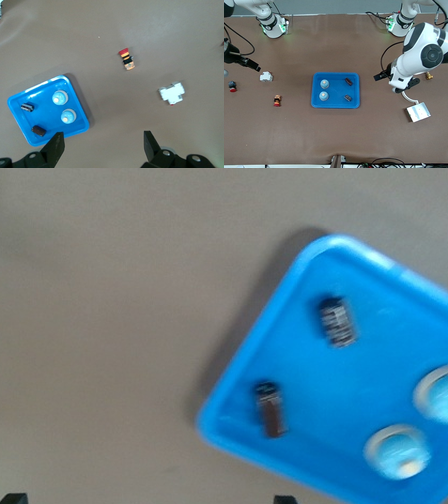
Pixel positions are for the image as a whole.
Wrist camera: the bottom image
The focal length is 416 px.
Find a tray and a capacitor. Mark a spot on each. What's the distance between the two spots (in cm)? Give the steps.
Tray: pixel (248, 381), depth ~ 47.9 cm
Capacitor: pixel (268, 408), depth ~ 46.1 cm
Offset in the image plane ~ 3.5 cm
Depth offset = 47.9 - 46.1 = 1.8 cm
Total distance = sqrt(offset in the image plane**2 + depth offset**2) = sqrt(3.5**2 + 1.8**2) = 3.9 cm
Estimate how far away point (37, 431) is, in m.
0.51
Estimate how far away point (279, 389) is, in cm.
48.2
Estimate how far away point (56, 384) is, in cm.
48.6
